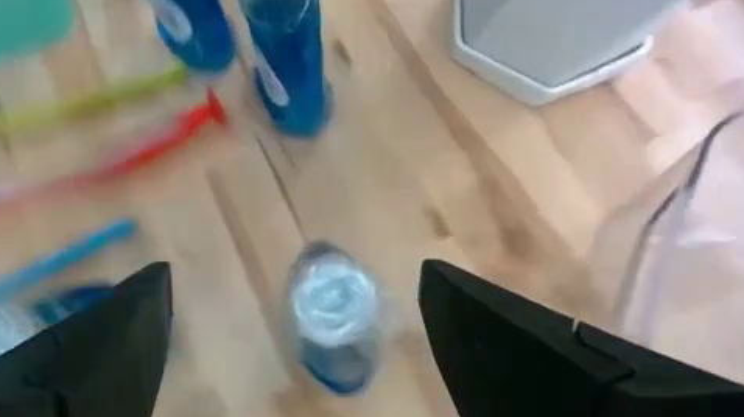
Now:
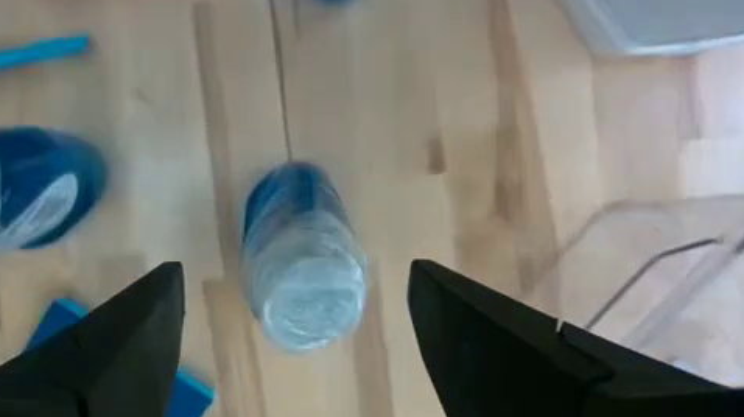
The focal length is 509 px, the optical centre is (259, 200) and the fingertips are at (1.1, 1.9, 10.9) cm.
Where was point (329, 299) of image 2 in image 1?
[340, 285]
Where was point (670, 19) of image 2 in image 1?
[570, 59]
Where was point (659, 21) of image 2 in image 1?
[563, 63]
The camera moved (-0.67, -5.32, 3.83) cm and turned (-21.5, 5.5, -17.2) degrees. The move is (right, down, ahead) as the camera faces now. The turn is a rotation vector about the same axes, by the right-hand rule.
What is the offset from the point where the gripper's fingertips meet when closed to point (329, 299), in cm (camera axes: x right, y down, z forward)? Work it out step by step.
Same point in image 1: (340, 285)
Lens distortion: small
Corrected for the turn = (340, 285) rotated by (21.5, -5.5, 17.2) degrees = (291, 107)
Shift in y = 107 − 299 = -192 px
Pixels from centre = 107 − 200 = -93 px
Depth = (focal length × move down − pixels from centre × move ahead) / shift = (509 × (-5.32) − (-93) × 3.83) / (-192) = (-2707.88 − (-356.19)) / (-192) = -2351.69 / (-192) = 12.2 cm
Right of the camera = (x − centre x) × depth / focal length = (329 − 259) × 12.2 / 509 = 1.7 cm
Down from the camera = (y − centre y) × depth / focal length = (299 − 200) × 12.2 / 509 = 2.4 cm
Offset = (right, down, depth) − fingertips = (1.7, 2.4, 12.2) − (1.1, 1.9, 10.9) = (0.6, 0.5, 1.3) cm
Between the fingers? maybe
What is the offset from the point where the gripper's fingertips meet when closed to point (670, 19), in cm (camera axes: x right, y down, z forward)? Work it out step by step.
Same point in image 1: (570, 59)
Lens distortion: small
Corrected for the turn = (570, 59) rotated by (21.5, -5.5, 17.2) degrees = (607, -51)
Shift in y = -51 − 19 = -70 px
Pixels from centre = -51 − 200 = -251 px
Depth = (focal length × move down − pixels from centre × move ahead) / shift = (509 × (-5.32) − (-251) × 3.83) / (-70) = (-2707.88 − (-961.33)) / (-70) = -1746.55 / (-70) = 25.0 cm
Right of the camera ≈ 20.5 cm
Down from the camera ≈ -9.0 cm
Offset = (right, down, depth) − fingertips = (20.5, -9.0, 25.0) − (1.1, 1.9, 10.9) = (19.4, -10.9, 14.1) cm
Between the fingers? no
